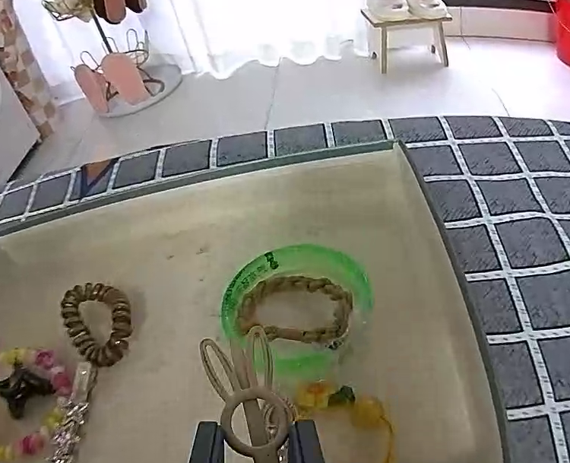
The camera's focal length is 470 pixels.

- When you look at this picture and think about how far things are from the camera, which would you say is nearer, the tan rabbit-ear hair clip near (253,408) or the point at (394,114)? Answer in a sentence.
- The tan rabbit-ear hair clip near (253,408) is closer to the camera.
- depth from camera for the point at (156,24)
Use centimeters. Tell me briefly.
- Roughly 164 centimetres from the viewpoint.
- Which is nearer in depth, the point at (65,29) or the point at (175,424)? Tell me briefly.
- the point at (175,424)
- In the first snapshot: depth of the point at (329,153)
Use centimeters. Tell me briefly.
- 27 centimetres.
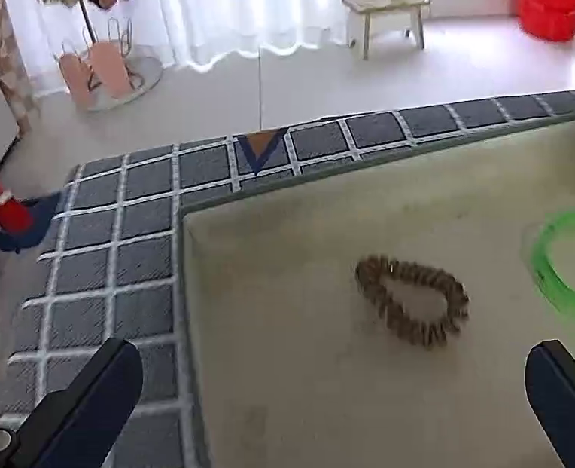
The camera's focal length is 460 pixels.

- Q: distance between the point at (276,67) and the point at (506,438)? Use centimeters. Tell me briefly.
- Estimated: 160 centimetres.
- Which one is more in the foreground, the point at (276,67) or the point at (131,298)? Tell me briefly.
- Looks like the point at (131,298).
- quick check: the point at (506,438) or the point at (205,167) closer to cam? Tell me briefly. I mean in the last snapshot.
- The point at (506,438).
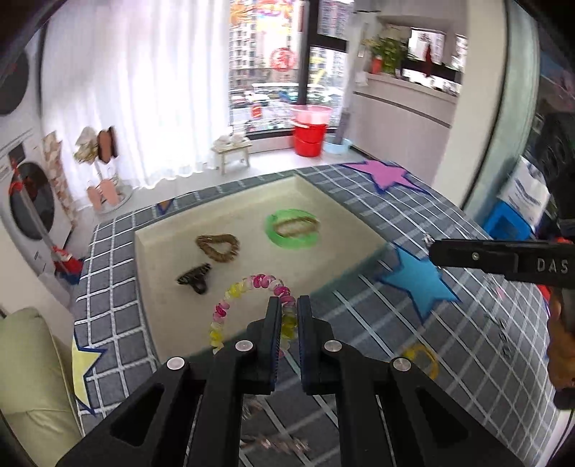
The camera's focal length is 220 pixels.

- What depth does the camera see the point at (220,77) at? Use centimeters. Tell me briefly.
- Approximately 122 centimetres.
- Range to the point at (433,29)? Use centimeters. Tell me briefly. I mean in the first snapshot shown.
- It's roughly 148 centimetres from the lens.
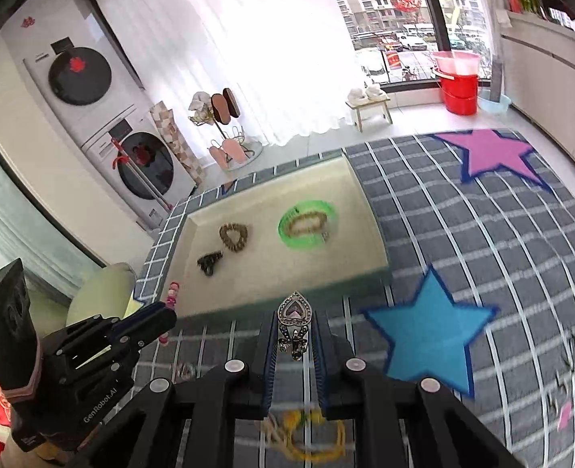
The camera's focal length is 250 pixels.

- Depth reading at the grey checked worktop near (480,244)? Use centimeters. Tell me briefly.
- I'd say 20 centimetres.
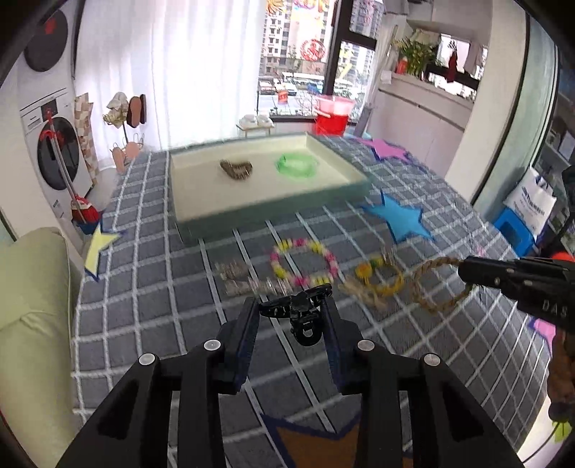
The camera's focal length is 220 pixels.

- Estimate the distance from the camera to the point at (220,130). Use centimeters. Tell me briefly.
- The depth is 163 centimetres.
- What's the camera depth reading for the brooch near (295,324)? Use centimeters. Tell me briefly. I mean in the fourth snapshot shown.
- About 12 centimetres from the camera.
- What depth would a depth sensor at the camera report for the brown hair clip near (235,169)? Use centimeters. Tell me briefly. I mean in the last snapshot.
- That's 33 centimetres.
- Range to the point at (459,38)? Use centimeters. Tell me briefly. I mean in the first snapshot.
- About 169 centimetres.
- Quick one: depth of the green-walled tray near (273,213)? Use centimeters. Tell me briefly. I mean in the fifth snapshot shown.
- Around 27 centimetres.
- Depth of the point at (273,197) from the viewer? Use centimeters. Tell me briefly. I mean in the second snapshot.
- Close to 26 centimetres.
